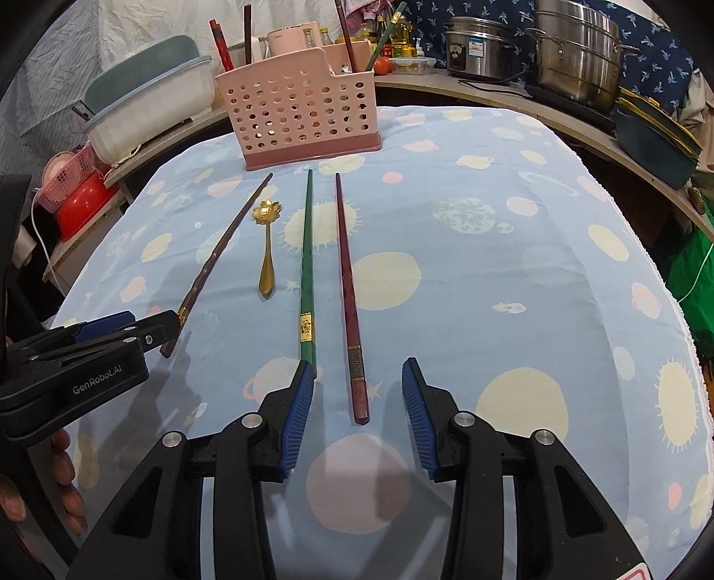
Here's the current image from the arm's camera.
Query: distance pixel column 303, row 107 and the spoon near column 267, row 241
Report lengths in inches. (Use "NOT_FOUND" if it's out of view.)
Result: 7.0 inches
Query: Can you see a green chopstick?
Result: yes
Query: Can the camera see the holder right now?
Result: yes
